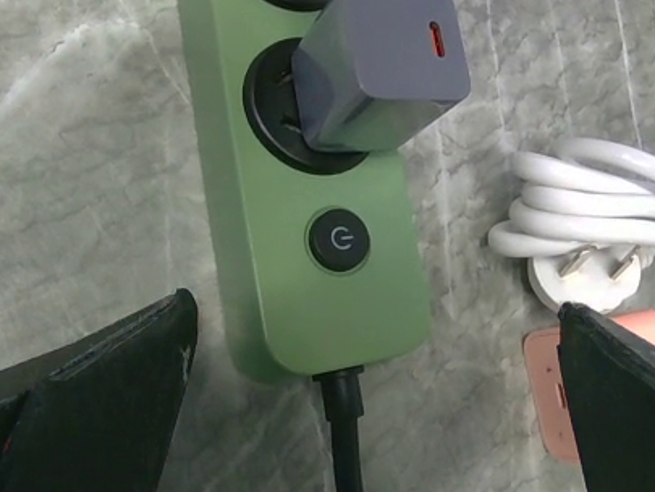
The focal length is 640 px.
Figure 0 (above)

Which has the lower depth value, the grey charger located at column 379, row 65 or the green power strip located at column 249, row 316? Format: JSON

{"value": "grey charger"}

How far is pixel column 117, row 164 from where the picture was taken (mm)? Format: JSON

{"value_mm": 170}

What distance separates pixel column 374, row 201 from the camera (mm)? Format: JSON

{"value_mm": 163}

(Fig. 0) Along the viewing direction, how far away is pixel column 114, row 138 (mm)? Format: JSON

{"value_mm": 171}

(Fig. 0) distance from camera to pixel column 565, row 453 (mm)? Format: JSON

{"value_mm": 196}

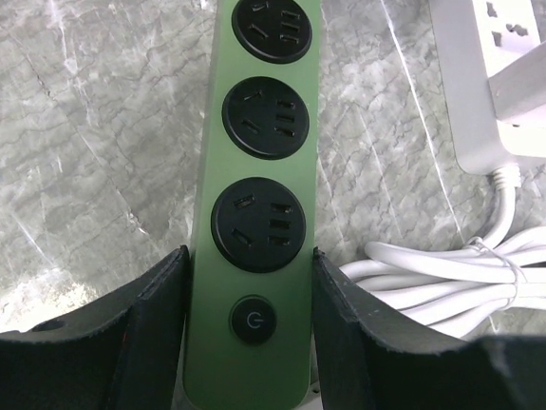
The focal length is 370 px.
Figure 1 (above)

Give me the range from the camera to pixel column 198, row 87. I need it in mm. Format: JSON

{"value_mm": 180}

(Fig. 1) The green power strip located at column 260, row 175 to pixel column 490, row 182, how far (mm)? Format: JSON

{"value_mm": 162}

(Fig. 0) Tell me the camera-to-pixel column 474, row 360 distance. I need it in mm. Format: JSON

{"value_mm": 200}

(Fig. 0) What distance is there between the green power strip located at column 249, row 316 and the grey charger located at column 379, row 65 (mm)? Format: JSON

{"value_mm": 65}

